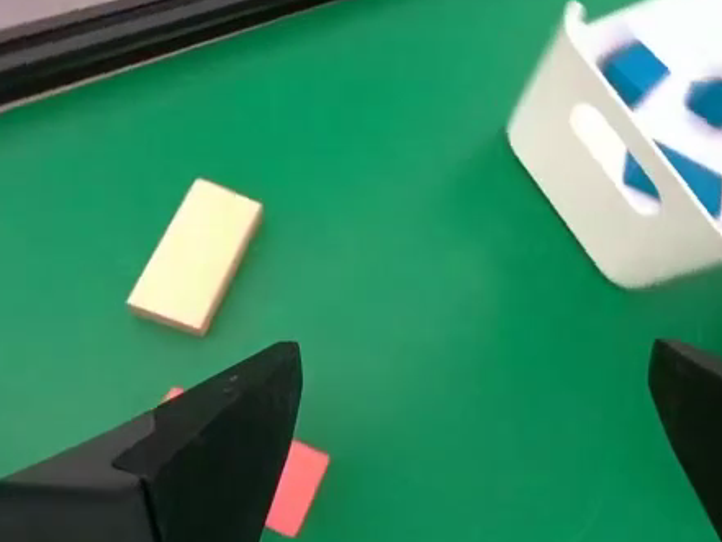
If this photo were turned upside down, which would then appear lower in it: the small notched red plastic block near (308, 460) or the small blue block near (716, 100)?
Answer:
the small blue block
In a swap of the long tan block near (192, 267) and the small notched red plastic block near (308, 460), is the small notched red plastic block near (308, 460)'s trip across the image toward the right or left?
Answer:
left
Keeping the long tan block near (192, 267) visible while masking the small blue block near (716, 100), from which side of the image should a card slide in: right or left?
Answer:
right
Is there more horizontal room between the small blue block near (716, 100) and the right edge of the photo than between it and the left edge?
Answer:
no
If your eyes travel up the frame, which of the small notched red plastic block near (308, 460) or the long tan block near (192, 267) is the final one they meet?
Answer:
the long tan block
